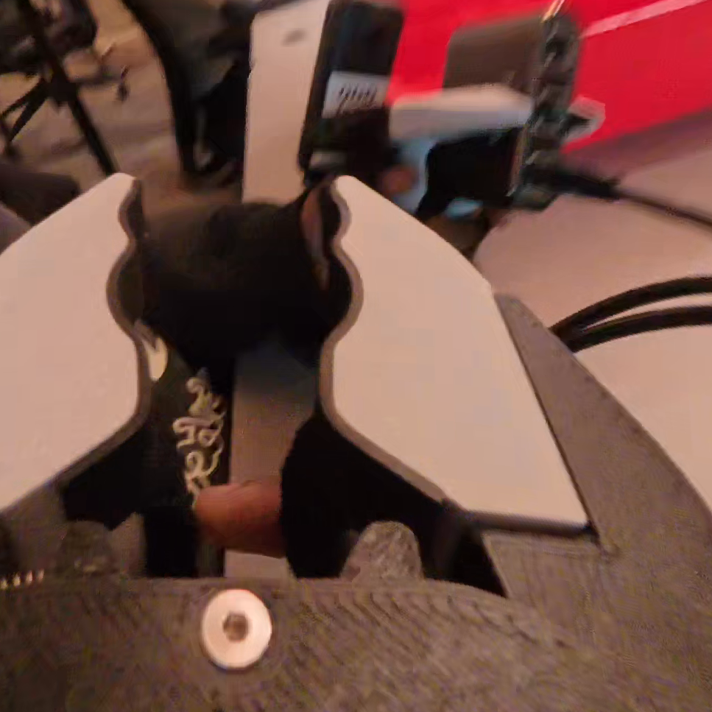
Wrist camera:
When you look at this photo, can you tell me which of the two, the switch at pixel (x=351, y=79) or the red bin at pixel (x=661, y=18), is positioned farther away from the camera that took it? red bin
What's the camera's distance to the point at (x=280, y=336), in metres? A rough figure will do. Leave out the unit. 0.38
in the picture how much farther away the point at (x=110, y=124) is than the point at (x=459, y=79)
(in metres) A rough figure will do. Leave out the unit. 2.08
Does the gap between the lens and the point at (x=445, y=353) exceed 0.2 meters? Nope
